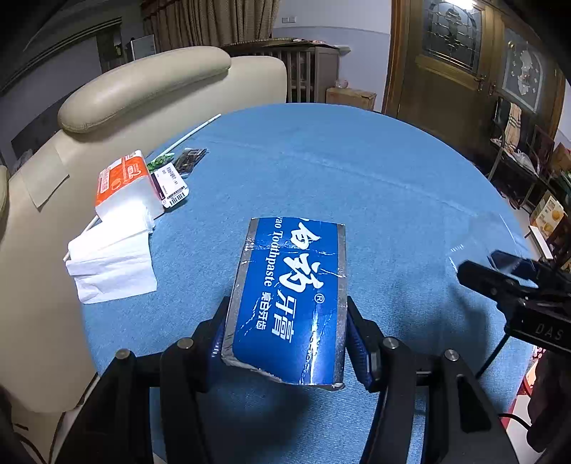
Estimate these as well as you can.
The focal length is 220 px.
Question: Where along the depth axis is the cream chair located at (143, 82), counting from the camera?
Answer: 303 millimeters

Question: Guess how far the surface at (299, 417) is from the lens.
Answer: 130 millimeters

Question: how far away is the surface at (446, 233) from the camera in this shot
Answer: 244 millimeters

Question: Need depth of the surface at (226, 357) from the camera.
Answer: 77 millimeters

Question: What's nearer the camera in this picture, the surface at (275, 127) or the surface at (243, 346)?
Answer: the surface at (243, 346)

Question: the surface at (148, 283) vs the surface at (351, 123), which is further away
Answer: the surface at (351, 123)

